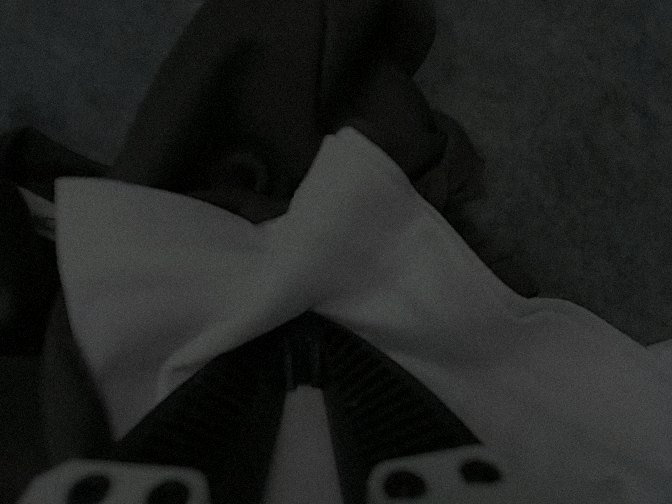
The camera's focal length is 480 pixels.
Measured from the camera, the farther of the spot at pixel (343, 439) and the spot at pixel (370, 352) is the spot at pixel (370, 352).
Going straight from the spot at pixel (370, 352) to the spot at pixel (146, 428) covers 48mm.
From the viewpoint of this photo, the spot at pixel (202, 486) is 71mm away.
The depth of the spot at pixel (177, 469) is 75mm.
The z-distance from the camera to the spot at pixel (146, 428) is 86mm.
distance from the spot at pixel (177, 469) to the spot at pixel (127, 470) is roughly 7mm
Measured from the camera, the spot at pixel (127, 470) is 73mm away.
